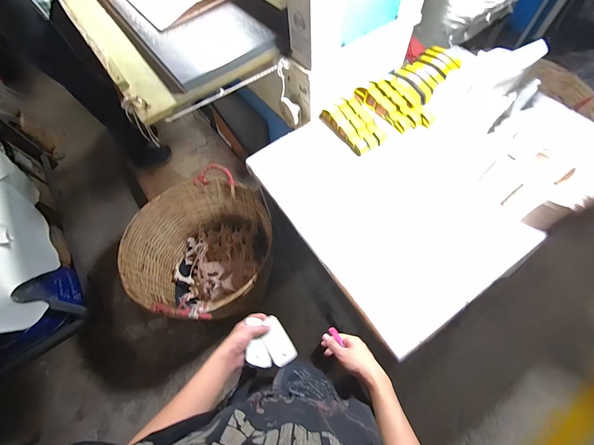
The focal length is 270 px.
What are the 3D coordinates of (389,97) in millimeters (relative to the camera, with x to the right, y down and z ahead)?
(316, -429, 924)

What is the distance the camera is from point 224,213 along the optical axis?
1.495 m

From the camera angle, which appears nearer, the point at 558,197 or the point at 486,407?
the point at 558,197

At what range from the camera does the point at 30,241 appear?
1206 mm

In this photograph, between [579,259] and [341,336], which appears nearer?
[341,336]

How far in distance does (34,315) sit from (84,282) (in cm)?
69.4

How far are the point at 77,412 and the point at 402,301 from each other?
1.717 meters

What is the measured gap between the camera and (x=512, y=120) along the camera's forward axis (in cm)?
90.7

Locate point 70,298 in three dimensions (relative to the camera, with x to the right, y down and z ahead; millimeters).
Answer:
(-1194, 400, 1422)

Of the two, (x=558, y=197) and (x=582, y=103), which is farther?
(x=582, y=103)

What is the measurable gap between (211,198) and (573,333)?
1.892 meters

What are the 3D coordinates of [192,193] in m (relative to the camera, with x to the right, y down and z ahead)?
(-0.535, -0.149, 1.388)

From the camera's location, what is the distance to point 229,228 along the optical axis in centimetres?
155.2

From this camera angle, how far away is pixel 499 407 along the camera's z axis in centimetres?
123.3

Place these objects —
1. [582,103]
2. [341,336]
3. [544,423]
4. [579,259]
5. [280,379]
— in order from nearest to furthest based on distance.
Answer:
1. [280,379]
2. [341,336]
3. [544,423]
4. [582,103]
5. [579,259]

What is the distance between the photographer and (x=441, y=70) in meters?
1.010

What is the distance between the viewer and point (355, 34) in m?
0.819

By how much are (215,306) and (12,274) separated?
0.833 m

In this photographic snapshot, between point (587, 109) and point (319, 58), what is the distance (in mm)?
1551

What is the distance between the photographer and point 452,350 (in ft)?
4.270

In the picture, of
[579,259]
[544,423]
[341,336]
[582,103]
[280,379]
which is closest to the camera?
[280,379]

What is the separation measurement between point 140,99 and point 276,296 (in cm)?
113.6

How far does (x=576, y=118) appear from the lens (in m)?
0.950
